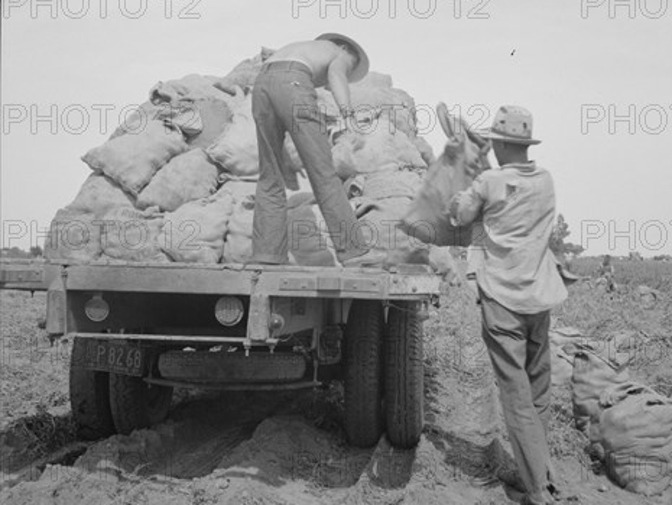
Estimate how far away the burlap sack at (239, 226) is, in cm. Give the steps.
Endpoints: (242, 199), (238, 263)
Actual size ~ 38.7 cm
Apparent size = sqrt((242 - 238)**2 + (263 - 199)**2) = 64 px
Focal length ~ 900 px
Depth = focal length * actual size / apparent size = 900 * 38.7 / 64 = 544.2 cm
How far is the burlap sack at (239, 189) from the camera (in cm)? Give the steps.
Endpoints: (215, 194), (254, 194)
Actual size ~ 25.0 cm
Apparent size = 254 - 215 = 39 px
Depth = focal length * actual size / apparent size = 900 * 25.0 / 39 = 576.9 cm
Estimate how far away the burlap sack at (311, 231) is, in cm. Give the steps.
Endpoints: (314, 203), (314, 266)
Actual size ~ 37.6 cm
Apparent size = 266 - 203 = 63 px
Depth = focal length * actual size / apparent size = 900 * 37.6 / 63 = 537.1 cm
